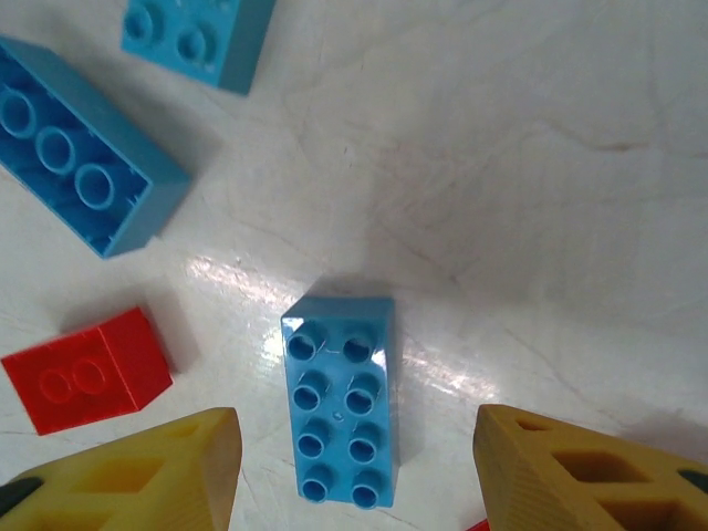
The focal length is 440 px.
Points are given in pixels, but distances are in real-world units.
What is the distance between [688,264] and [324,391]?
108mm

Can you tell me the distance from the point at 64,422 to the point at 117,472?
0.107 metres

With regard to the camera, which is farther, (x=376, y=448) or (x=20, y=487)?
(x=376, y=448)

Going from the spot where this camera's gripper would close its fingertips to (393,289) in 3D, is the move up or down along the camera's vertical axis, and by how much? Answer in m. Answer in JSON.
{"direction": "up", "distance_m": 0.028}

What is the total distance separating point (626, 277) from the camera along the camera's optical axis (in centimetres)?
12.2

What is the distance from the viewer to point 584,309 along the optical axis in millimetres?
127

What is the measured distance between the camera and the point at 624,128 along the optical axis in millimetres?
114

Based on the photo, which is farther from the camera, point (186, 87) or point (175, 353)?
point (175, 353)

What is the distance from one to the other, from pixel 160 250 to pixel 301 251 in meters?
0.053

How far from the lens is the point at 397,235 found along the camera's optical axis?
0.440 ft

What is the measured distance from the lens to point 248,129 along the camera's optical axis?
0.137 metres

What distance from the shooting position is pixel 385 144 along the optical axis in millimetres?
128

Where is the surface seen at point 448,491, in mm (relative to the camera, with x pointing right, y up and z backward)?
(35, -79, -151)

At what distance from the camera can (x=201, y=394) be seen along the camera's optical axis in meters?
0.165

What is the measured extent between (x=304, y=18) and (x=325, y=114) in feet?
0.090

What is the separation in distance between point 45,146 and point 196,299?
6.6 cm

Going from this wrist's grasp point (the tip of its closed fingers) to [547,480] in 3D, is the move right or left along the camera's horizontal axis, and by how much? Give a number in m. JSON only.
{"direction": "right", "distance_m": 0.027}

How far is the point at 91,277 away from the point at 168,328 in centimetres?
3.6

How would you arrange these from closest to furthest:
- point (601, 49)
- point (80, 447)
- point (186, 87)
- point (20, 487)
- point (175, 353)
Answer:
1. point (20, 487)
2. point (601, 49)
3. point (186, 87)
4. point (175, 353)
5. point (80, 447)

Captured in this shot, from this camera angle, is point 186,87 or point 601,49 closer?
point 601,49

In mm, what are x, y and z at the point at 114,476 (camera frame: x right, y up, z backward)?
(-39, -34, -71)

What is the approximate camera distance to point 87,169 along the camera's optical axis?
0.127 meters

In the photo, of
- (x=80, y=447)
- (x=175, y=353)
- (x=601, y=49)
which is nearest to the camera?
(x=601, y=49)

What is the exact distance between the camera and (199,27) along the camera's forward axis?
113 millimetres

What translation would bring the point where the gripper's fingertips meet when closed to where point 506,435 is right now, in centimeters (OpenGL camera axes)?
(2.6, 0.6, 1.7)

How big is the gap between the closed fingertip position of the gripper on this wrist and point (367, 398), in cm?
3.7

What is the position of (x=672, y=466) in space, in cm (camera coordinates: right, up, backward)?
(4.8, -3.0, -6.4)
